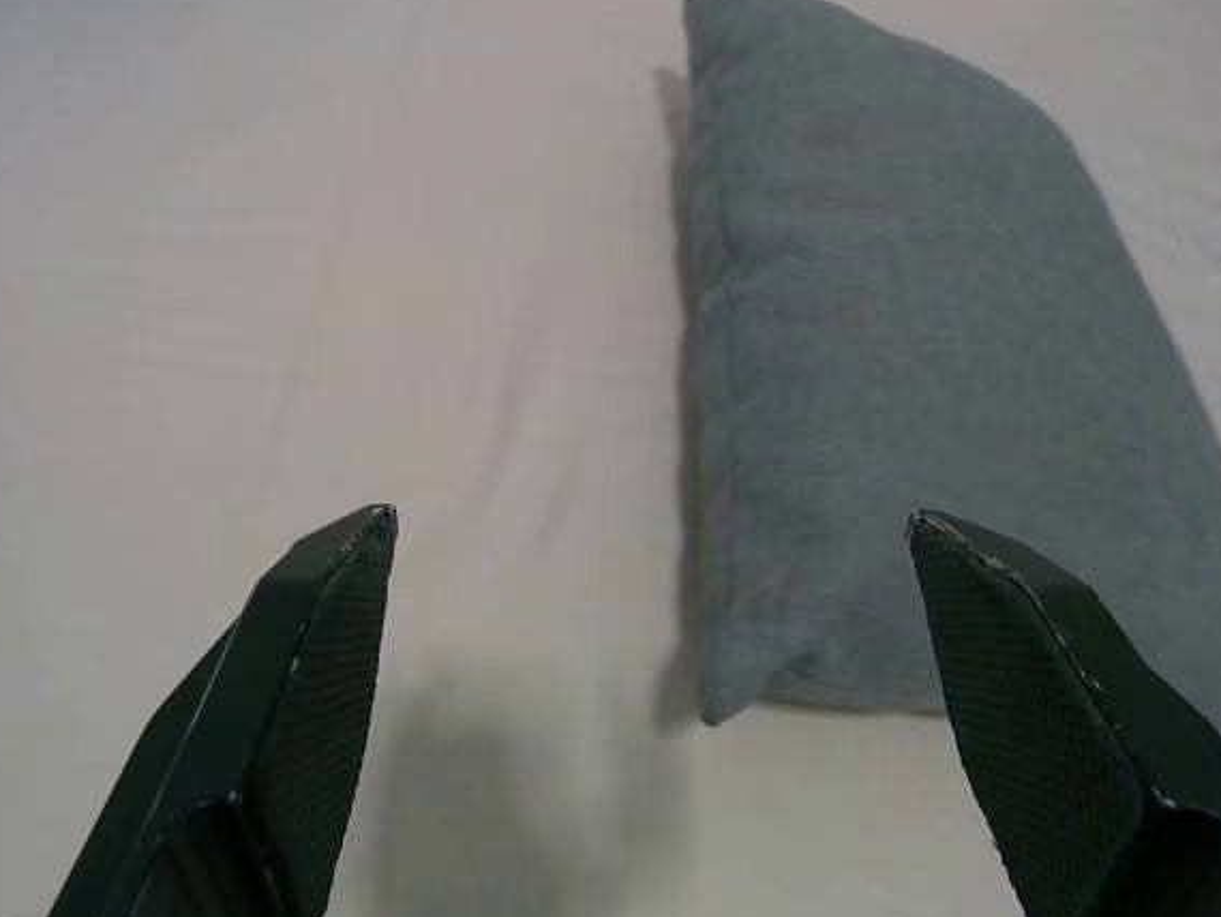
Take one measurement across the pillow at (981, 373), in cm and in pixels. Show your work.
Physical span ≈ 19.0 cm
Opposite edges: (697, 375), (1185, 372)
Apparent span = sqrt((1185 - 697)^2 + (375 - 372)^2) = 488 px
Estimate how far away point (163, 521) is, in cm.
35.2
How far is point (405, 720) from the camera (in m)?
0.311
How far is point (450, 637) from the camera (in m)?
0.331
